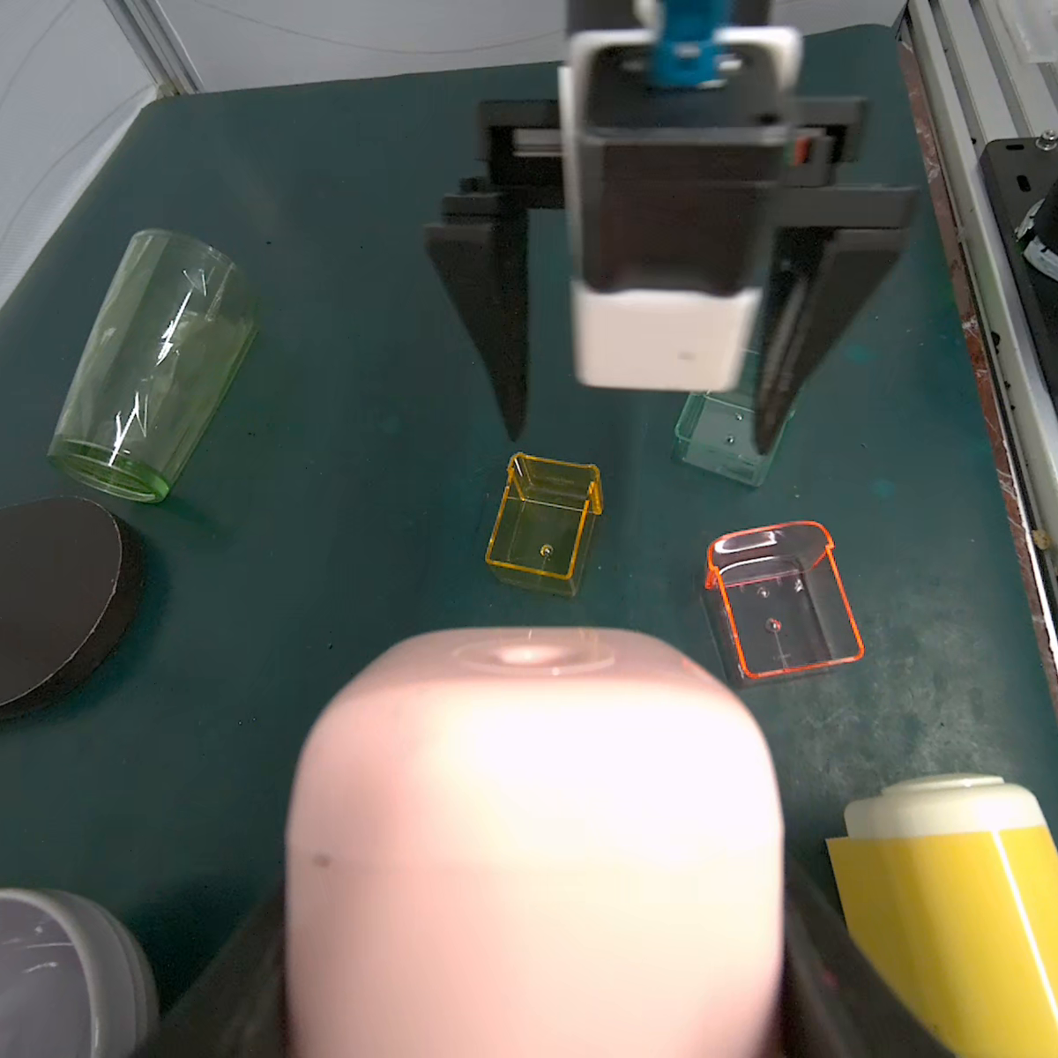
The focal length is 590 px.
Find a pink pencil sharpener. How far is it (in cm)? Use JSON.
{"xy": [536, 825], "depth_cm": 6.4}
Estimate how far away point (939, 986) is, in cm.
16.3
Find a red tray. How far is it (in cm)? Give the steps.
Location: (779, 603)
Opposite edges: (756, 529), (799, 675)
Size in pixels = √((799 − 756)² + (675 − 529)²) = 152 px
Real size ≈ 7.0 cm
Depth = focal length × real size / size in pixels = 590 × 7.0 / 152 = 27.2 cm
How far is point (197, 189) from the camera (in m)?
0.525
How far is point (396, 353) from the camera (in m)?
0.401
